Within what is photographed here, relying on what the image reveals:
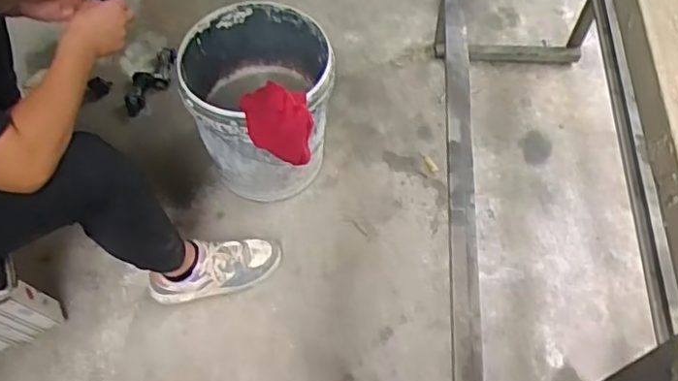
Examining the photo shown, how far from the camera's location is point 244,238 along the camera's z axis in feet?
4.48

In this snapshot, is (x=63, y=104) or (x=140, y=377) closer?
(x=63, y=104)

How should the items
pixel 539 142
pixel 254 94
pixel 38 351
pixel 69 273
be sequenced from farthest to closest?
pixel 539 142
pixel 69 273
pixel 38 351
pixel 254 94

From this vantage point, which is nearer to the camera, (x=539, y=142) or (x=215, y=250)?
(x=215, y=250)

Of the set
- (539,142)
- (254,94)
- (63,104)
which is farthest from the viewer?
(539,142)

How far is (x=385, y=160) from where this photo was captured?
4.941ft

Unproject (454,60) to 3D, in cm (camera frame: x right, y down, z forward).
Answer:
(25.0, -28.1, 136.2)

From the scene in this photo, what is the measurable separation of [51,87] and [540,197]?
1073mm

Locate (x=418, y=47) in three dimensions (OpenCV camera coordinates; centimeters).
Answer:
(21.3, -38.5, 169.0)

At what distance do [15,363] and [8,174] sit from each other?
54.2 cm

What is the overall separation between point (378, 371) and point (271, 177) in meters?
0.46

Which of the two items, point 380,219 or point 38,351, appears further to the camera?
point 380,219

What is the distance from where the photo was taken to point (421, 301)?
1.34 meters

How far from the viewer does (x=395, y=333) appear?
131.3 centimetres

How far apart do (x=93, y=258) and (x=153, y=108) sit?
41.0cm

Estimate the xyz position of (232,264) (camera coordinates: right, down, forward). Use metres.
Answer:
(-0.220, 0.152, 1.291)

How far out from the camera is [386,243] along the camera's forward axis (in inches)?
55.49

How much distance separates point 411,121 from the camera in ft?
5.06

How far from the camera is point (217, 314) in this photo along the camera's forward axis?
129.9 cm

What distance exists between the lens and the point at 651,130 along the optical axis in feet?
1.22

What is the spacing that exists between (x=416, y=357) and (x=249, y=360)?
0.34 m

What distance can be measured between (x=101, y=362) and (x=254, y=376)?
302 millimetres

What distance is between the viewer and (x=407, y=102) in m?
1.59
